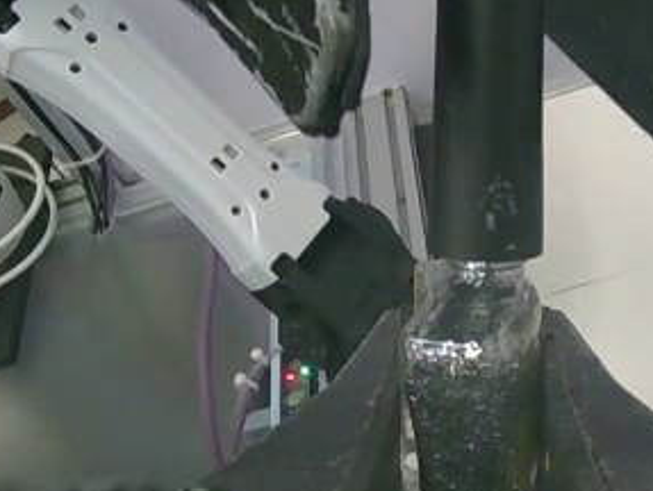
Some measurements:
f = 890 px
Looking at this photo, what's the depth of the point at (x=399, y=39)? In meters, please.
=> Depth: 0.793 m.
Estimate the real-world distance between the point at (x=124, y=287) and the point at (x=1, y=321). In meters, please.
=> Somewhere around 0.098 m.
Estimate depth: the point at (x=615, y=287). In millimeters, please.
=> Looks like 593 mm.
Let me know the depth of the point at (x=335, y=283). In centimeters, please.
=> It's roughly 51.1 cm from the lens.
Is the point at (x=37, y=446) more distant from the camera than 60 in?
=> No
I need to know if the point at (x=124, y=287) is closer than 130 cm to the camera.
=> Yes
